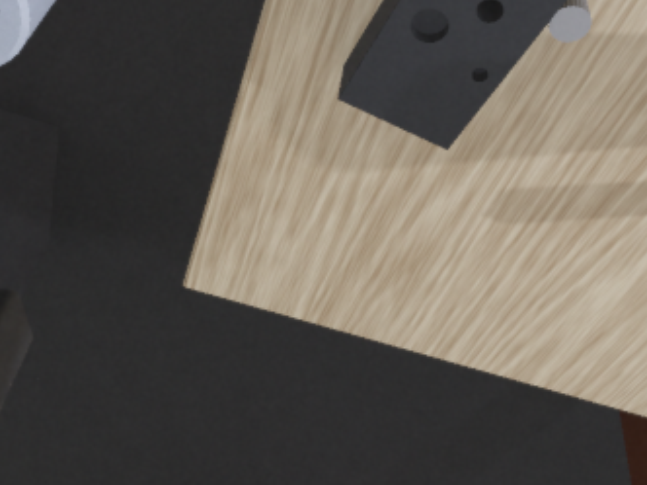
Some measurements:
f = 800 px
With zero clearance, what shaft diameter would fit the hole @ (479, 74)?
About 8 millimeters.

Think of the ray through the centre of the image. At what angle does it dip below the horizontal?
About 43 deg.

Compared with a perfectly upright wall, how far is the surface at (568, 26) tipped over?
About 90 deg.

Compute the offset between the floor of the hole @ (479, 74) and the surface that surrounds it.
About 7 millimeters.

